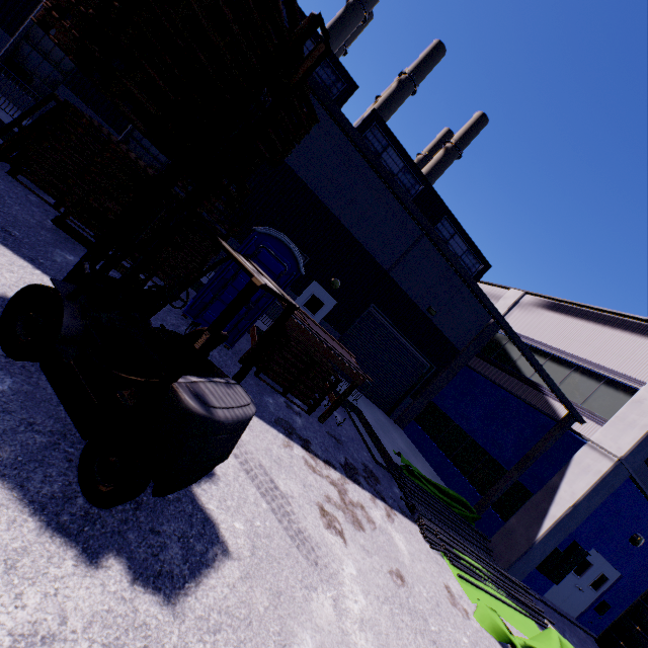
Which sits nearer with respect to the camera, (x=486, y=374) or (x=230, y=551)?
(x=230, y=551)

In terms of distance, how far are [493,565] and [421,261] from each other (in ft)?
36.6

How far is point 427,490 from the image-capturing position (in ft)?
33.0

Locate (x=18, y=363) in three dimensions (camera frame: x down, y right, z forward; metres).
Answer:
(0.39, -2.98, 3.16)

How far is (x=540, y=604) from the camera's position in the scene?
10.8m

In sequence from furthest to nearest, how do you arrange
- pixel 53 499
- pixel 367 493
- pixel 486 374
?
pixel 486 374
pixel 367 493
pixel 53 499

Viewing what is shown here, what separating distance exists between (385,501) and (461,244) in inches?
602

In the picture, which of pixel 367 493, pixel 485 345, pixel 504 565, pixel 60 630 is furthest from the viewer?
pixel 485 345

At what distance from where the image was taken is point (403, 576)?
215 inches

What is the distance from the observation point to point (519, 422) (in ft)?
43.0

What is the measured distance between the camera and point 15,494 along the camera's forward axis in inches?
89.8

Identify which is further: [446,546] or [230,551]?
[446,546]

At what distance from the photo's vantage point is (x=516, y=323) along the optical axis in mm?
16453

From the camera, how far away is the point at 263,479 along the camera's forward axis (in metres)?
4.69

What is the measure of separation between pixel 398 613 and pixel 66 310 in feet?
18.4

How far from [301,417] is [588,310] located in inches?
545

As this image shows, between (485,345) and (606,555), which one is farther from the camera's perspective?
(485,345)

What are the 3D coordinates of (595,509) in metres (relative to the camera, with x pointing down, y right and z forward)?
(6.17, 9.03, 10.77)

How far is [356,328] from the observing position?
1523 centimetres

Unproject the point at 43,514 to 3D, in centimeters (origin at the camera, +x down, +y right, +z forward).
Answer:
(136, -200, 231)

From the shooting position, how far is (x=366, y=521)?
6.06 meters

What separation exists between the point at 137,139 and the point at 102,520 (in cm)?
1258

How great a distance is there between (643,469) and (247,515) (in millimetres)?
13659
